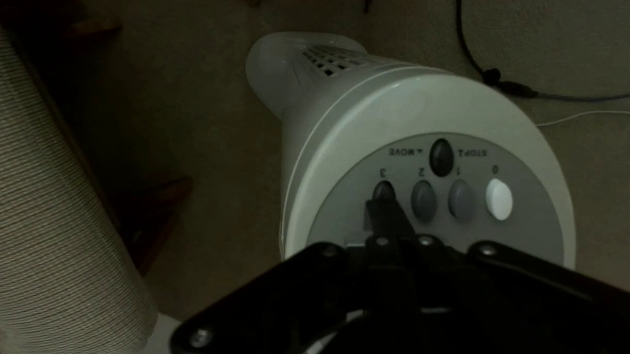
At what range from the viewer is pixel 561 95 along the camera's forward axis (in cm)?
89.6

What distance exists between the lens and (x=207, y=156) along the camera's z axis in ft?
2.954

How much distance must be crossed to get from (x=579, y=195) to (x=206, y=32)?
39.72 inches

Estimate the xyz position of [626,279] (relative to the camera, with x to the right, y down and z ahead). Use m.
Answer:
(0.900, 0.296, 1.094)

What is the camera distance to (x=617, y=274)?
3.563ft

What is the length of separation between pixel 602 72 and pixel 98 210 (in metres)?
1.071

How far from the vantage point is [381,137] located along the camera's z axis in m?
0.170

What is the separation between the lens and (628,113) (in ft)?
3.029

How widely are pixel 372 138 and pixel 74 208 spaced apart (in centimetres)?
43.2

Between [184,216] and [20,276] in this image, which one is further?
[184,216]

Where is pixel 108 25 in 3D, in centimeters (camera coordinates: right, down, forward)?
(-41.3, -30.3, 75.7)

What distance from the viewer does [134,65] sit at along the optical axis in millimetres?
819

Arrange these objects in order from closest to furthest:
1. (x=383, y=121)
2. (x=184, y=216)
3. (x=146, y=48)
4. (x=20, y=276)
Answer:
(x=383, y=121)
(x=20, y=276)
(x=146, y=48)
(x=184, y=216)

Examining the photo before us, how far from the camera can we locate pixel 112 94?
2.752 ft

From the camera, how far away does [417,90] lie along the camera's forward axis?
0.556ft

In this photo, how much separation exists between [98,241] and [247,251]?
1.768 ft

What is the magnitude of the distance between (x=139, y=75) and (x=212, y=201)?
33.1 cm

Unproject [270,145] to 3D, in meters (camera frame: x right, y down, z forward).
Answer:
(-0.106, -0.076, 0.897)

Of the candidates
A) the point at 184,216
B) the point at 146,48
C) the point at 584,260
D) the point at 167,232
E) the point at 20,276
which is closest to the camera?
the point at 20,276

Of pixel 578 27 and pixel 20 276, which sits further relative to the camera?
pixel 578 27

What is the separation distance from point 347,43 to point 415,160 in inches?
27.42

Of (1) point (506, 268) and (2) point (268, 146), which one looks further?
(2) point (268, 146)

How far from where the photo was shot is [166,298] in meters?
1.047
